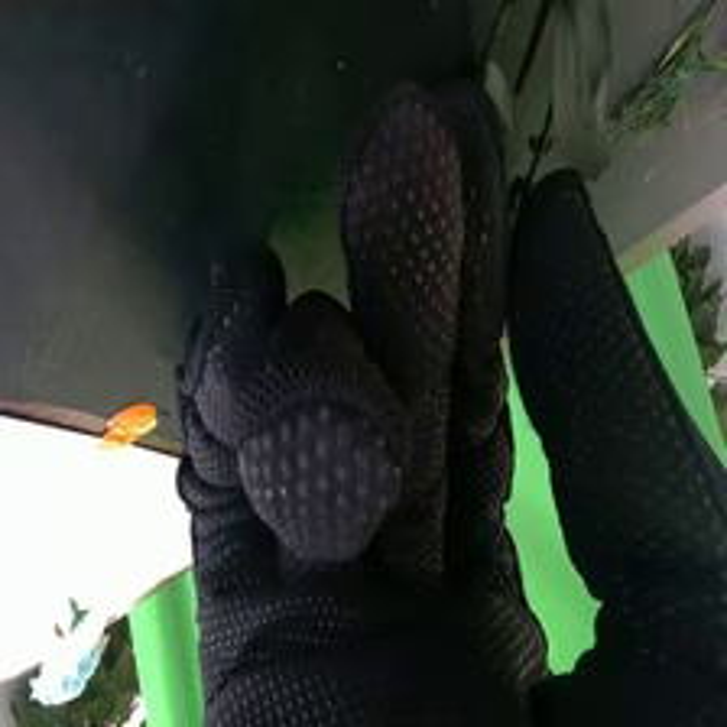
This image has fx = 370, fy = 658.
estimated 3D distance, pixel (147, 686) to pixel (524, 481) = 130 cm
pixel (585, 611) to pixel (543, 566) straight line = 15 cm
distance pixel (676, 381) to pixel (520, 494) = 52 cm
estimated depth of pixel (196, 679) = 123 cm
